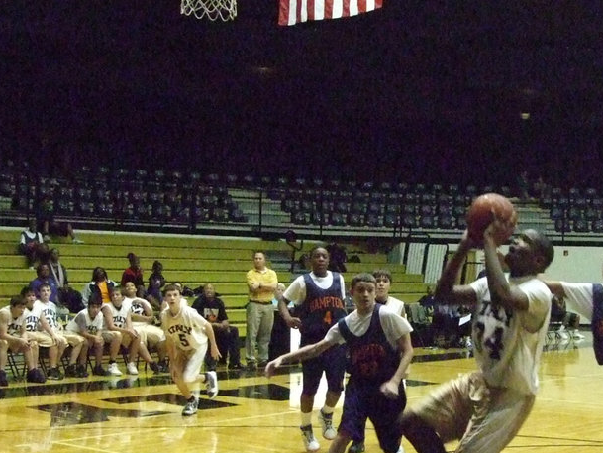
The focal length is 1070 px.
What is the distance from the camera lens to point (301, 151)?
2589 cm

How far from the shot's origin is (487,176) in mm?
27286

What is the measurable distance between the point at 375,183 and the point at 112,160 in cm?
648

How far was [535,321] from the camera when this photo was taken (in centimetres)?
489

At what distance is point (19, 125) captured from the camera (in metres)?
22.2

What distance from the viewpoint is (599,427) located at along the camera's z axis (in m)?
10.1

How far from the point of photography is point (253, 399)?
40.0ft

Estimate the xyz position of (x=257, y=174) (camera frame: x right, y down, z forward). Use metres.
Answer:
(-1.00, -1.19, 25.19)

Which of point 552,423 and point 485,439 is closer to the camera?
point 485,439

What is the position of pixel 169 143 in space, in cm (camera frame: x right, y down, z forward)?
(-290, -183, 2425)

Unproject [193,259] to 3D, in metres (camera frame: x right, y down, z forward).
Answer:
(-2.05, 0.63, 20.65)

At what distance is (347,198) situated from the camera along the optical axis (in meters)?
24.6

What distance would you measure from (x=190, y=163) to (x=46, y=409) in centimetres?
1356

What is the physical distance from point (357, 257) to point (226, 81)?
521 cm

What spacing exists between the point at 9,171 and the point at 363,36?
8.42m

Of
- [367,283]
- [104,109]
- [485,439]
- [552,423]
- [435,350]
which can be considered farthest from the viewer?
[104,109]

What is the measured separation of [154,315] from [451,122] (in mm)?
13317

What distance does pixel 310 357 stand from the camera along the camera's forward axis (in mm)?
7362

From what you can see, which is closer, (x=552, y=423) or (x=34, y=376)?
(x=552, y=423)

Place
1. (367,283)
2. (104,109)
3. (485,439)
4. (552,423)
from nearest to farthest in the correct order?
(485,439) < (367,283) < (552,423) < (104,109)

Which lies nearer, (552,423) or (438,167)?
(552,423)

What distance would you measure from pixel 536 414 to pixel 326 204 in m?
13.8

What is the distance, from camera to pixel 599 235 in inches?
1026
